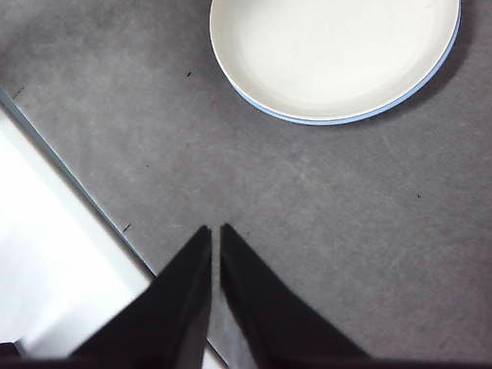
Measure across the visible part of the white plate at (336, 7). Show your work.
True size ≈ 20.5 cm
Edges: (211, 13), (459, 13)
Size in pixels = 459 − 211 = 248 px
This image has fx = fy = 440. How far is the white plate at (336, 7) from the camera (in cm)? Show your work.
Distance = focal length × true size / size in pixels = 440 × 20.5 / 248 = 36.4 cm
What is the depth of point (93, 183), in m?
0.424
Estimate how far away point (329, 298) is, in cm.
32.1
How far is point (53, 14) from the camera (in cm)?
52.7
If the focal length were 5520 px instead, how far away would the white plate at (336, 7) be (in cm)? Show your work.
Distance = focal length × true size / size in pixels = 5520 × 20.5 / 248 = 456.3 cm
